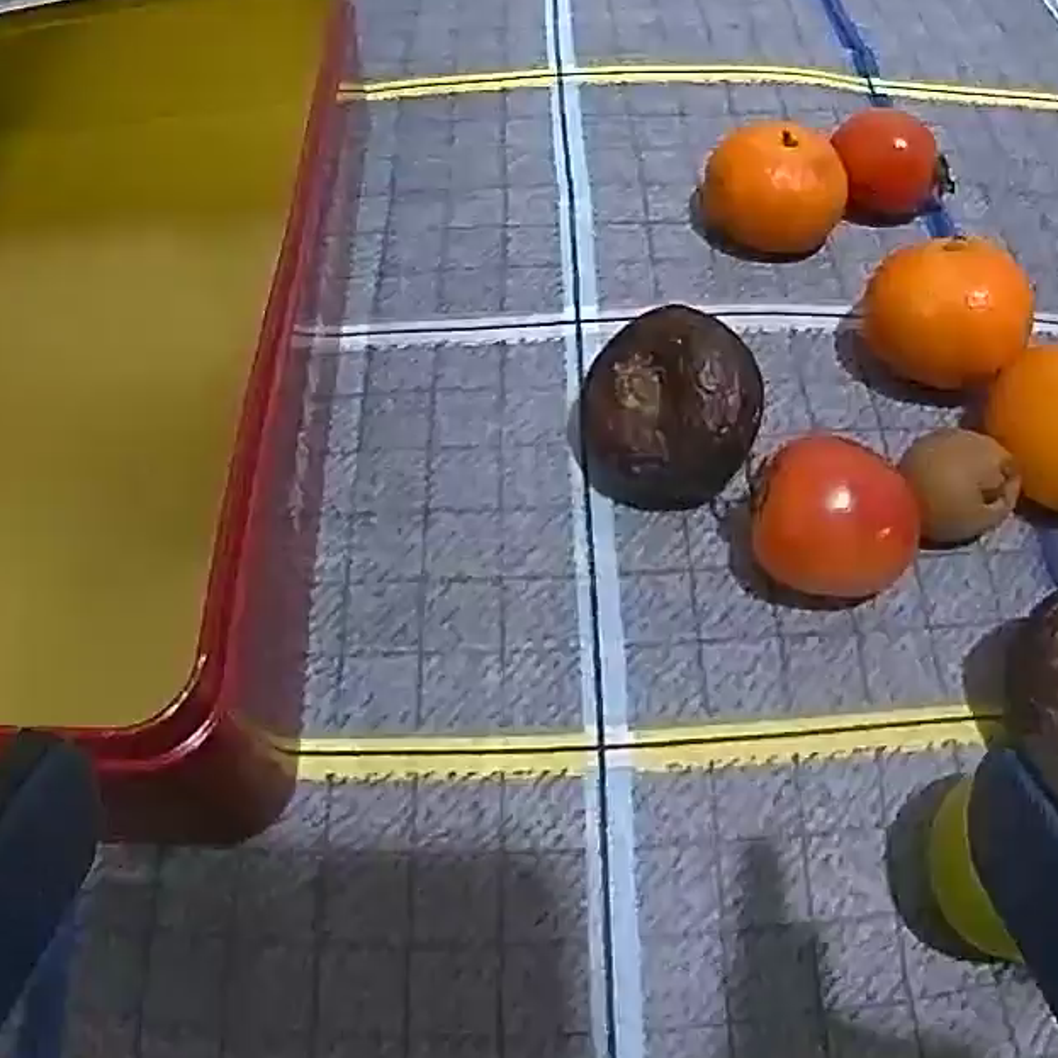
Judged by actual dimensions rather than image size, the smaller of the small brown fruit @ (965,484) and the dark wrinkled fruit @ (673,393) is the small brown fruit.
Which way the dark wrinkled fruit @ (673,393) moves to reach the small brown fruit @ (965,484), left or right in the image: right.
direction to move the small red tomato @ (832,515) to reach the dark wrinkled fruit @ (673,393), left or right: left
